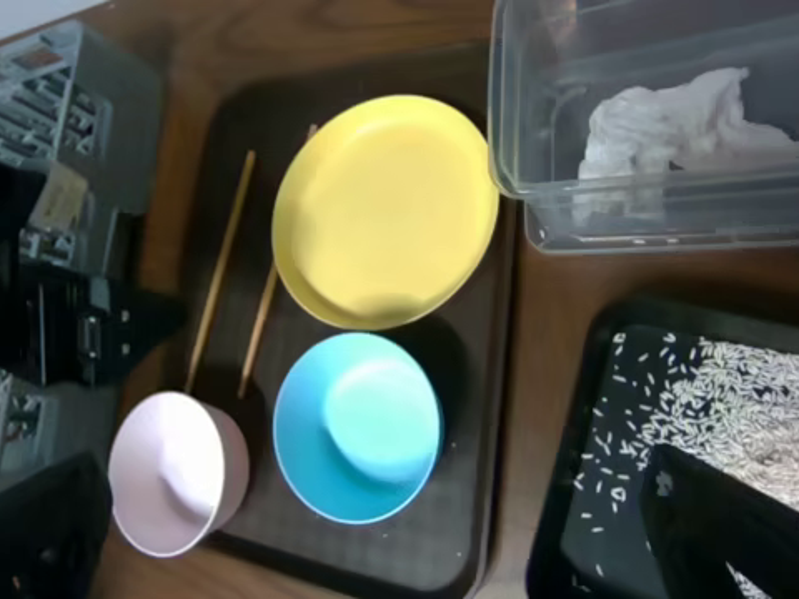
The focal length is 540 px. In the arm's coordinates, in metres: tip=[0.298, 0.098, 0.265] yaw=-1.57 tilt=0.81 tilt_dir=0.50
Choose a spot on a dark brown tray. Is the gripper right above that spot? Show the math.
Dark brown tray: at (415, 556)
Where the gripper would land: (563, 458)
Offset right in the image ≈ -0.099 m
Offset up in the image ≈ -0.065 m
Image right, in the arm's axes = (cos(yaw), sin(yaw)) = (cos(-1.57), sin(-1.57)) = (0.001, -1.000)
Image up, in the arm's axes = (-sin(yaw), cos(yaw)) = (1.000, 0.001)
Move = offset right × image right + offset up × image up = -0.099 × (0.001, -1.000) + (-0.065) × (1.000, 0.001) = (-0.065, 0.099) m
Target = tip + move = (0.298, 0.098) + (-0.065, 0.099) = (0.233, 0.197) m
Distance to move = √((-0.065)² + 0.099²) = 0.118 m
Lined up (within 0.02 m)? 0.118 ≥ 0.02, so no
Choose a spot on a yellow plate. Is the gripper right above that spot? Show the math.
Yellow plate: at (387, 210)
Where the gripper would land: (563, 458)
Offset right in the image ≈ -0.115 m
Offset up in the image ≈ 0.180 m
Image right, in the arm's axes = (cos(yaw), sin(yaw)) = (cos(-1.57), sin(-1.57)) = (0.001, -1.000)
Image up, in the arm's axes = (-sin(yaw), cos(yaw)) = (1.000, 0.001)
Move = offset right × image right + offset up × image up = -0.115 × (0.001, -1.000) + 0.180 × (1.000, 0.001) = (0.180, 0.115) m
Target = tip + move = (0.298, 0.098) + (0.180, 0.115) = (0.478, 0.213) m
Distance to move = √(0.180² + 0.115²) = 0.214 m
Lined up (within 0.02 m)? 0.214 ≥ 0.02, so no
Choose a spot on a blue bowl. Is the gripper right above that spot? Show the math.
Blue bowl: at (357, 413)
Where the gripper would land: (563, 458)
Offset right in the image ≈ -0.140 m
Offset up in the image ≈ 0.028 m
Image right, in the arm's axes = (cos(yaw), sin(yaw)) = (cos(-1.57), sin(-1.57)) = (0.001, -1.000)
Image up, in the arm's axes = (-sin(yaw), cos(yaw)) = (1.000, 0.001)
Move = offset right × image right + offset up × image up = -0.140 × (0.001, -1.000) + 0.028 × (1.000, 0.001) = (0.028, 0.140) m
Target = tip + move = (0.298, 0.098) + (0.028, 0.140) = (0.326, 0.238) m
Distance to move = √(0.028² + 0.140²) = 0.143 m
Lined up (within 0.02 m)? 0.143 ≥ 0.02, so no
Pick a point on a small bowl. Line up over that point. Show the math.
Small bowl: at (178, 451)
Where the gripper would land: (563, 458)
Offset right in the image ≈ -0.310 m
Offset up in the image ≈ -0.002 m
Image right, in the arm's axes = (cos(yaw), sin(yaw)) = (cos(-1.57), sin(-1.57)) = (0.001, -1.000)
Image up, in the arm's axes = (-sin(yaw), cos(yaw)) = (1.000, 0.001)
Move = offset right × image right + offset up × image up = -0.310 × (0.001, -1.000) + (-0.002) × (1.000, 0.001) = (-0.002, 0.310) m
Target = tip + move = (0.298, 0.098) + (-0.002, 0.310) = (0.296, 0.408) m
Distance to move = √((-0.002)² + 0.310²) = 0.310 m
Lined up before moving (within 0.02 m)? 0.310 ≥ 0.02, so no
